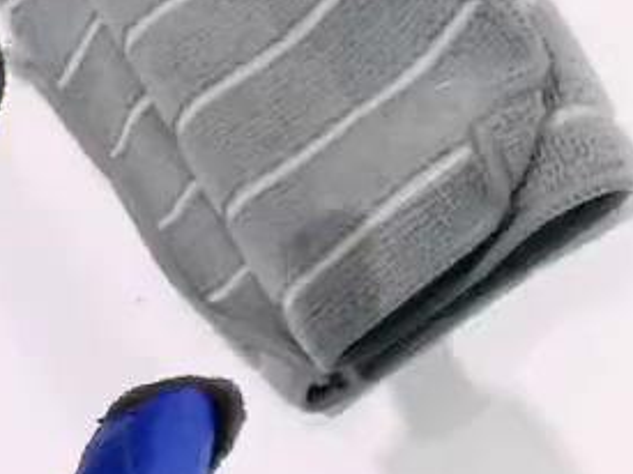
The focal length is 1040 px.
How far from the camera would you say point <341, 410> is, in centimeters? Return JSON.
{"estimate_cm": 24.6}

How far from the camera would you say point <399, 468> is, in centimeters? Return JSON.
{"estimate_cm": 24.4}

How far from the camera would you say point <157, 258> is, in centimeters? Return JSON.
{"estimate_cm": 25.5}

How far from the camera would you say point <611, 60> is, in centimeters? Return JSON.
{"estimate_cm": 21.5}

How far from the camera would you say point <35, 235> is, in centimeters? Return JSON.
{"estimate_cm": 27.6}

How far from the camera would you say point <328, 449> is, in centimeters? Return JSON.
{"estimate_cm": 25.0}

